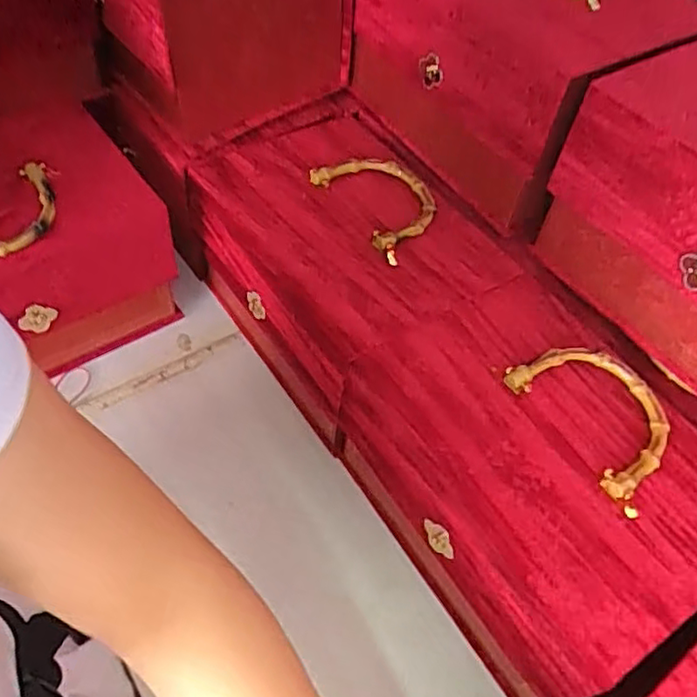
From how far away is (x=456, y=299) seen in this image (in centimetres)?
58.5

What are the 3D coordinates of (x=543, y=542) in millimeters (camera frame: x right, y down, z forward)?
(141, 141, 459)

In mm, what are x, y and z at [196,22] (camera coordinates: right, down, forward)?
(-145, -311, 605)

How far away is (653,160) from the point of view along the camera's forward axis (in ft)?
1.602

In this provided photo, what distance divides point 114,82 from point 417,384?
49.7 centimetres

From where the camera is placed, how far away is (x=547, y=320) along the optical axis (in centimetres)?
57.9

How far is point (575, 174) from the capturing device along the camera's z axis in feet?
1.801

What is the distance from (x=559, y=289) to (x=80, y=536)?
0.479m

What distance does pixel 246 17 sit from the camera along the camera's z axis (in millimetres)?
616

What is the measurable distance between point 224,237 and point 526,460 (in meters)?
0.372

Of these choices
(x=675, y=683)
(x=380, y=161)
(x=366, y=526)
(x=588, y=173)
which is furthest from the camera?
(x=380, y=161)

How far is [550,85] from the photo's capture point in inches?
20.41

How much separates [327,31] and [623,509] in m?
0.540

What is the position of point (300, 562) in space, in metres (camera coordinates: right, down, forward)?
(-0.045, 0.201, 0.594)

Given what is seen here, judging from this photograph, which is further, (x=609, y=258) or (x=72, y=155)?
(x=72, y=155)

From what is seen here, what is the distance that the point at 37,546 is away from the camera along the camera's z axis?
0.240m

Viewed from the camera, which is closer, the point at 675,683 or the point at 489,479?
the point at 675,683

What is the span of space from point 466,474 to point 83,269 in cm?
45.5

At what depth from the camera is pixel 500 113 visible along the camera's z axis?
55.7 cm

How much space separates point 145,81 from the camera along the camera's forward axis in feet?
2.246

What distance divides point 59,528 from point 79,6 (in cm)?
58.8

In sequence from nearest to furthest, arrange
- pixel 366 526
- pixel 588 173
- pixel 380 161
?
pixel 588 173 → pixel 366 526 → pixel 380 161

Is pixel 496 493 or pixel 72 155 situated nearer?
pixel 496 493
